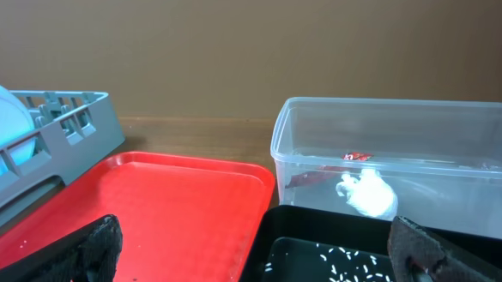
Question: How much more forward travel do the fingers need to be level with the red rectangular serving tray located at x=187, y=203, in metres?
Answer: approximately 0.232 m

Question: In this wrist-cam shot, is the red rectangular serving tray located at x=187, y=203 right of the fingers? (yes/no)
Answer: no

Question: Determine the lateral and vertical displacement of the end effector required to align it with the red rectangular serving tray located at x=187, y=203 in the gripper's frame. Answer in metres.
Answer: 0.094 m to the left / 0.184 m down

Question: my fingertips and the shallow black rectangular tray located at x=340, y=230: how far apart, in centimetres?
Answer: approximately 24.0 cm

